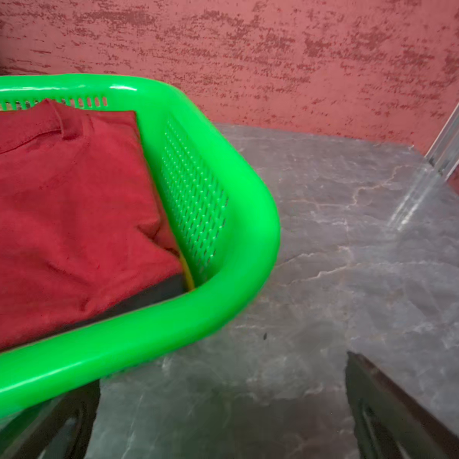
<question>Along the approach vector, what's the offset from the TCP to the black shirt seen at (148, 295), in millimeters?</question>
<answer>Roughly 36 mm.</answer>
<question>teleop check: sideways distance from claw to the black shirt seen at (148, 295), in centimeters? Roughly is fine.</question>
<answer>Roughly 3 cm to the left.</answer>
